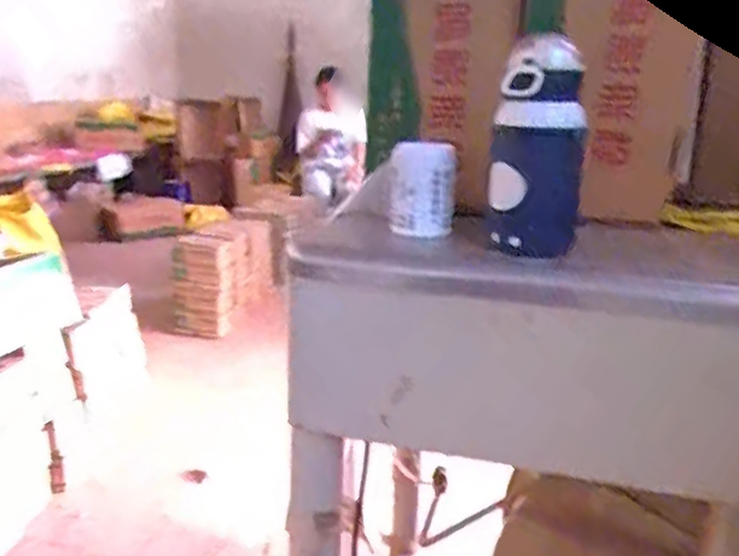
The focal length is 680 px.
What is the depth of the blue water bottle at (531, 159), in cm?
60.7
